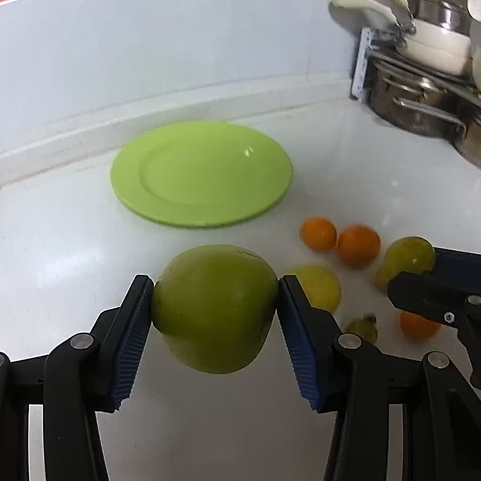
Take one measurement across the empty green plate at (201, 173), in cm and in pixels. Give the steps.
Physical span ~ 22.1 cm
Edge pixels: (109, 173), (292, 173)
Apparent span = 292 - 109 = 183 px
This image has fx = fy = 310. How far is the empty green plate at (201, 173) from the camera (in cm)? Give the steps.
Depth = focal length * physical span / apparent span = 310 * 22.1 / 183 = 37.4 cm
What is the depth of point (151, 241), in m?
0.31
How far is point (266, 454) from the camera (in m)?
0.15
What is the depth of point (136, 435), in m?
0.17
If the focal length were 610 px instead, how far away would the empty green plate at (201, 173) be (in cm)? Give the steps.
Depth = focal length * physical span / apparent span = 610 * 22.1 / 183 = 73.7 cm
